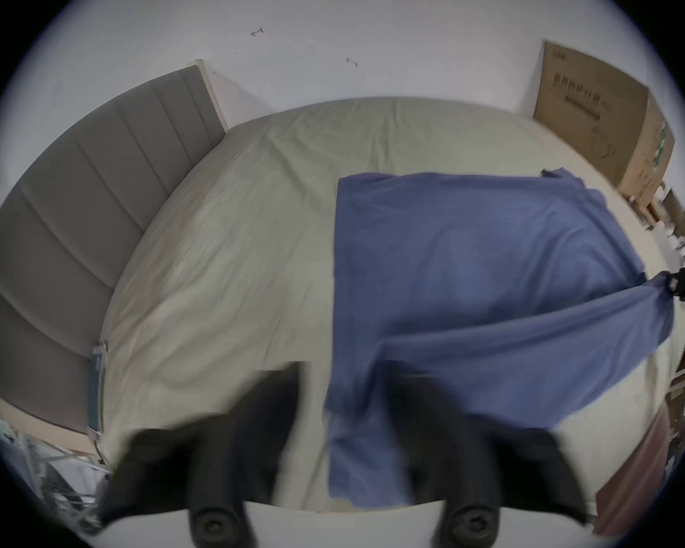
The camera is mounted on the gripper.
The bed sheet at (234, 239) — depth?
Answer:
Its depth is about 28.5 centimeters.
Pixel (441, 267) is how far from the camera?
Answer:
21.3 centimeters or so.
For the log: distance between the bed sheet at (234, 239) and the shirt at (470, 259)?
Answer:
I get 31.0 centimeters.
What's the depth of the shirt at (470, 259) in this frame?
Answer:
The shirt at (470, 259) sits about 21.4 centimeters away.
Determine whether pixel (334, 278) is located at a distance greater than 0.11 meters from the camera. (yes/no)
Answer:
Yes.
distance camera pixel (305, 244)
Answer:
Maybe 25.7 centimeters.
